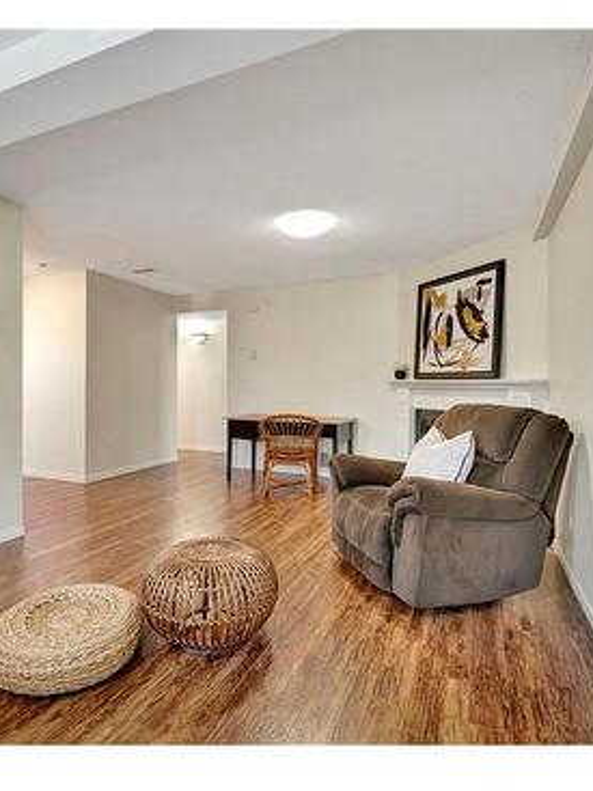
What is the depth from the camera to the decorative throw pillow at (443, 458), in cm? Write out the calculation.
Edges: (407, 461), (474, 461)
Actual span across the line of sight ~ 35.8 cm
Apparent span = 474 - 407 = 67 px
Focal length ~ 460 px
Depth = focal length * actual span / apparent span = 460 * 35.8 / 67 = 245.8 cm
